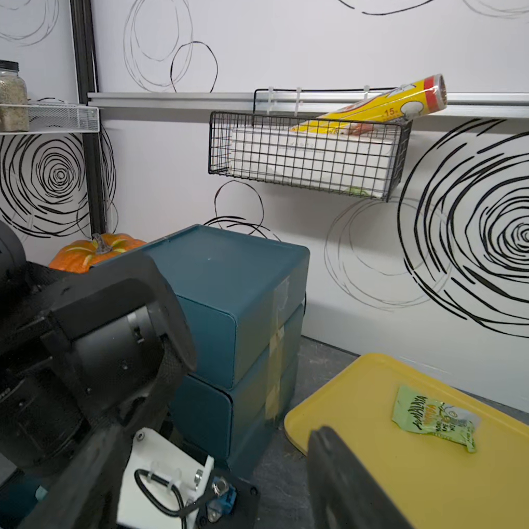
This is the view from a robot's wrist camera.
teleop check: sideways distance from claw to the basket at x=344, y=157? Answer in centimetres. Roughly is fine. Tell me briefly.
Best guess: 16 centimetres right.
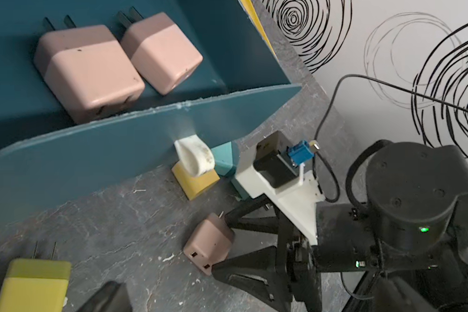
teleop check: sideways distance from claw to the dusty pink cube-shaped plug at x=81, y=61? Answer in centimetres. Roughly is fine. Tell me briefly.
Best guess: 9 centimetres left.
